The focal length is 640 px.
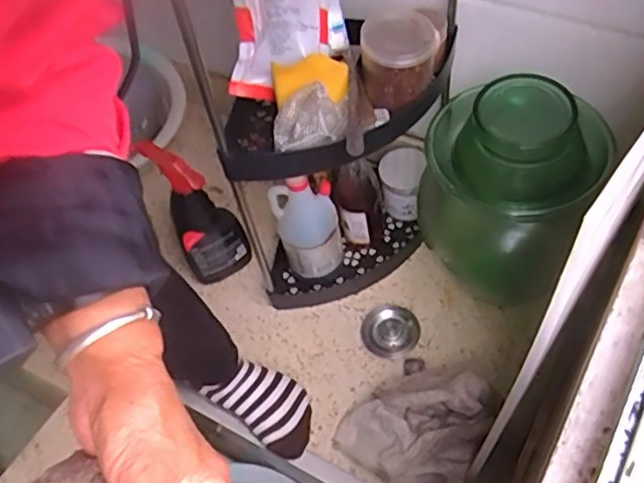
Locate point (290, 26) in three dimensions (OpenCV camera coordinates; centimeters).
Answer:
(-3.3, -24.2, 72.3)

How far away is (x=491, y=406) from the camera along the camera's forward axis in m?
0.749

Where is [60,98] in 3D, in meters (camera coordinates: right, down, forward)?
(-0.129, -0.072, 0.337)

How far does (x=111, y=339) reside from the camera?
345 millimetres

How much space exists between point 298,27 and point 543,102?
0.285 metres

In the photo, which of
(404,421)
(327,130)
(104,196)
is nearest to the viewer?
(104,196)

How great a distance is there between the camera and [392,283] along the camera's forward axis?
0.953 m

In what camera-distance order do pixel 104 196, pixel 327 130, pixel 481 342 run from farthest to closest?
pixel 481 342 → pixel 327 130 → pixel 104 196

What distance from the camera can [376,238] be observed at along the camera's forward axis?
0.978 meters

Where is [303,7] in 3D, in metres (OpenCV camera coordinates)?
(-0.018, -0.262, 0.717)

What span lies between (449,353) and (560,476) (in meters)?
0.471

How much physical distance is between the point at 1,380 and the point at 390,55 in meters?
1.547

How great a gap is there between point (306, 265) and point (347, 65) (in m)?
0.319

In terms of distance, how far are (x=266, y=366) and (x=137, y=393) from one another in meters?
0.586

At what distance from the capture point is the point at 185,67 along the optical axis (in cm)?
111.1

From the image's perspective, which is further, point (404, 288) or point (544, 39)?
point (404, 288)

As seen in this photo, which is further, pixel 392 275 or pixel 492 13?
pixel 392 275

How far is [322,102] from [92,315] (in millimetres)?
407

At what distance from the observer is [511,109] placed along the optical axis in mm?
692

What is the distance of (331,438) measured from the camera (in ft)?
2.768

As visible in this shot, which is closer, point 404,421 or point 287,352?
point 404,421

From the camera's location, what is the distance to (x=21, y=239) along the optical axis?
0.327 m

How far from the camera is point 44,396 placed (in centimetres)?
179.4
